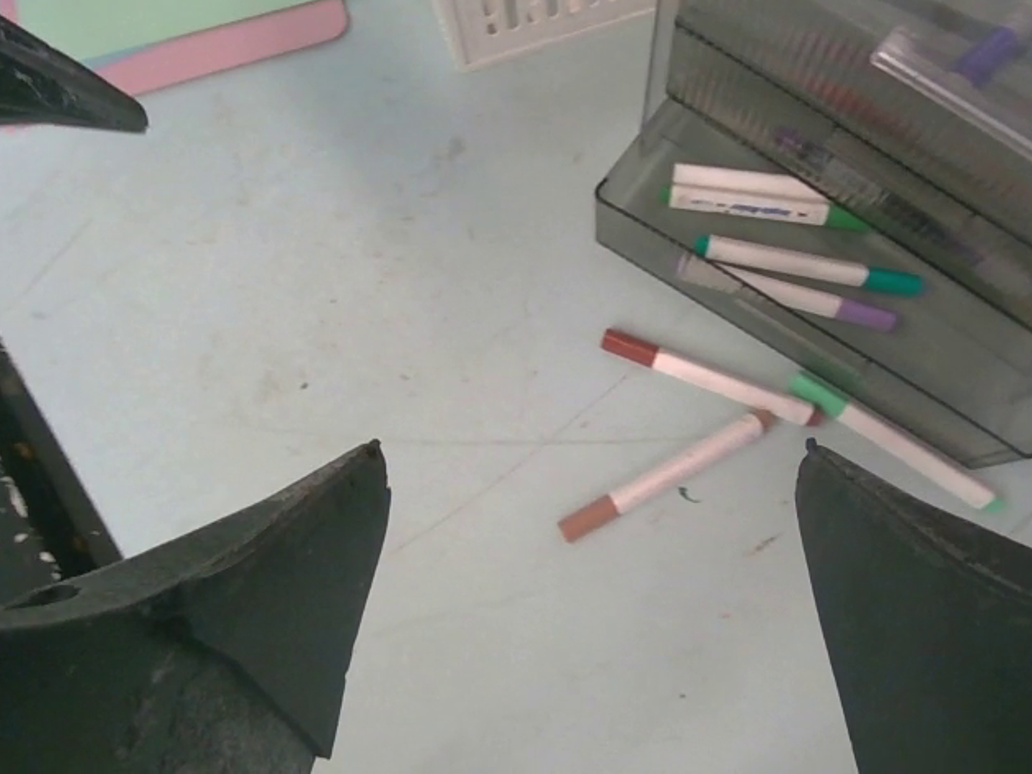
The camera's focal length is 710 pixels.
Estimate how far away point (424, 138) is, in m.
0.42
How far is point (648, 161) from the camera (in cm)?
41.1
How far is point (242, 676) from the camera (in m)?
0.09
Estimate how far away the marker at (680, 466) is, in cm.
37.0
